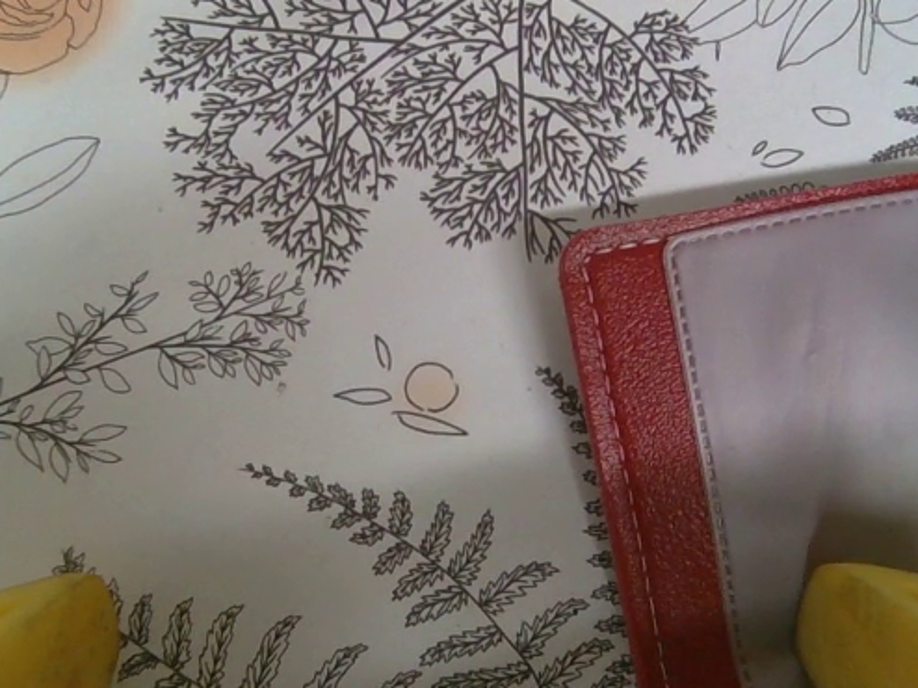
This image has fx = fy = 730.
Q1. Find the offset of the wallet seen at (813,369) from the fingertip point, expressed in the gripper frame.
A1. Right 4.5 cm; up 2.7 cm; forward 1.5 cm.

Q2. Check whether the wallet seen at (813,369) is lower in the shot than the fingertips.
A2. No.

